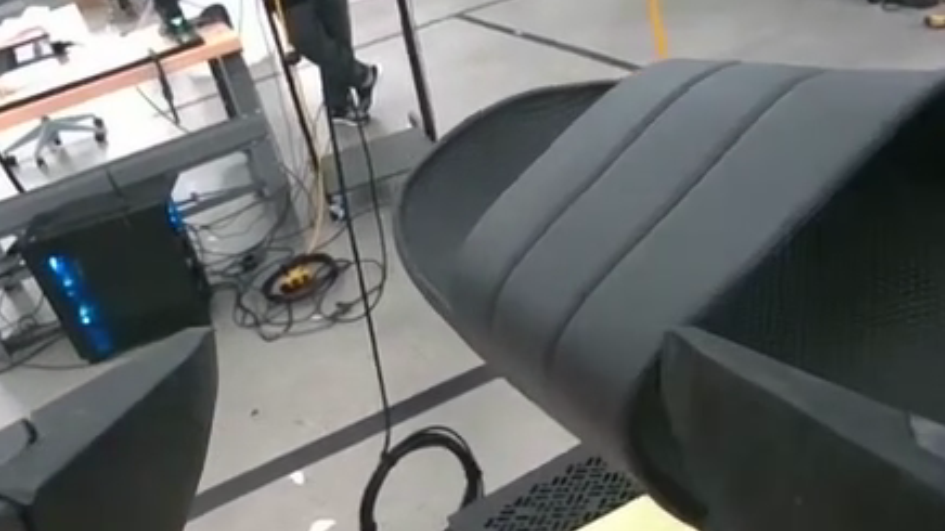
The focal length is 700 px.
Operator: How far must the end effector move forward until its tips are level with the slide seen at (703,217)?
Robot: Roughly 2.2 cm
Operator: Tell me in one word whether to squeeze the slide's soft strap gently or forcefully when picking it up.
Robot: Gently
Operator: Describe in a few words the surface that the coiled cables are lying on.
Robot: Grey floor with dark lines
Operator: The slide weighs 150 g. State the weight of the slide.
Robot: The slide weighs 150 g.
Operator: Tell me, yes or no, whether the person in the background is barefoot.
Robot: No, the person in the background is wearing shoes.
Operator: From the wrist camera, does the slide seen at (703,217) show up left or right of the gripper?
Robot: Right
